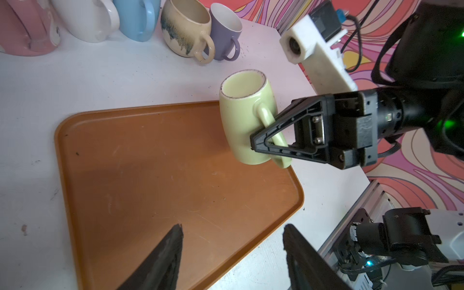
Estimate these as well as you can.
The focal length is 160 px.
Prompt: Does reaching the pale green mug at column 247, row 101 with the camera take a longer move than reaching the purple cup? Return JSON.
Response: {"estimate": "no"}

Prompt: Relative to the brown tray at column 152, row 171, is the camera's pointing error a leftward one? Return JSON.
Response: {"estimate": "no"}

